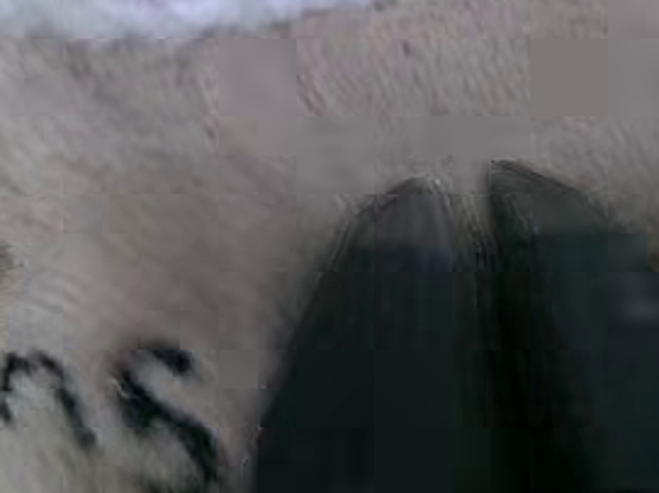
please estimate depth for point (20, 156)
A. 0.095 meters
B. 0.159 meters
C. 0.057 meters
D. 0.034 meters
A. 0.095 meters
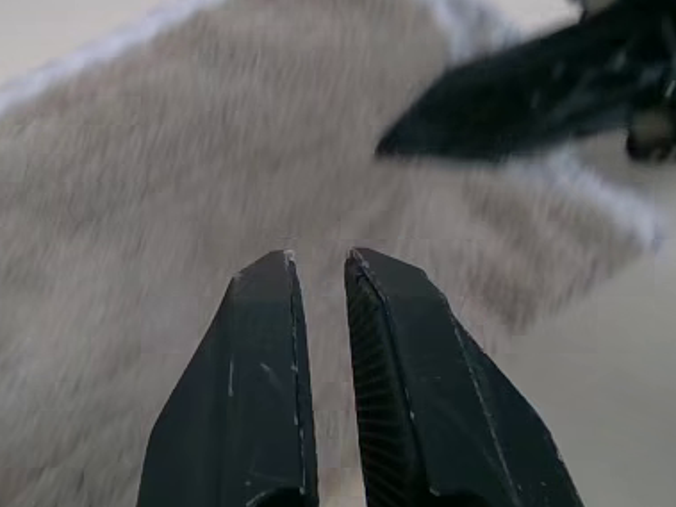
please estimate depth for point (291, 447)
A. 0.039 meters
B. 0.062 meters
B. 0.062 meters
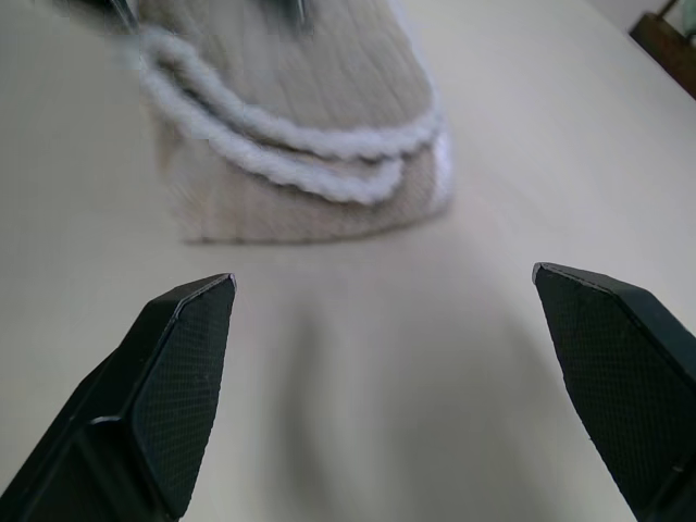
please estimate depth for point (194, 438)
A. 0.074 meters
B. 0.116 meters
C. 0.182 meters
A. 0.074 meters
